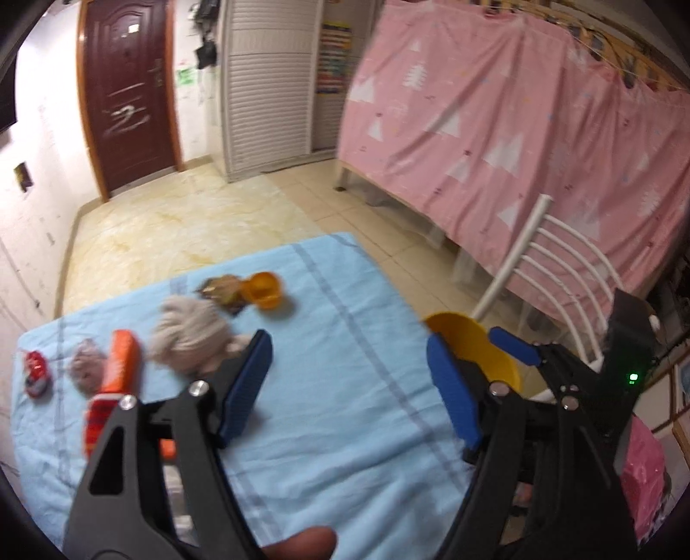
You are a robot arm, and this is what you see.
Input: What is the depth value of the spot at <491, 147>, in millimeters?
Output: Depth: 1051 mm.
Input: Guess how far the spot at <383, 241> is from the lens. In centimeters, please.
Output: Roughly 160.4 cm from the viewpoint.
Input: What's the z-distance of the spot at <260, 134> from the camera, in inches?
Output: It's about 71.5 in away.
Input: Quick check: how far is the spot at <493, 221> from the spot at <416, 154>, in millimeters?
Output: That's roughly 559 mm.
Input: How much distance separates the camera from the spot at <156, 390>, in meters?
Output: Looks like 0.185 m.
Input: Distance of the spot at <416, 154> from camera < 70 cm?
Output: No.
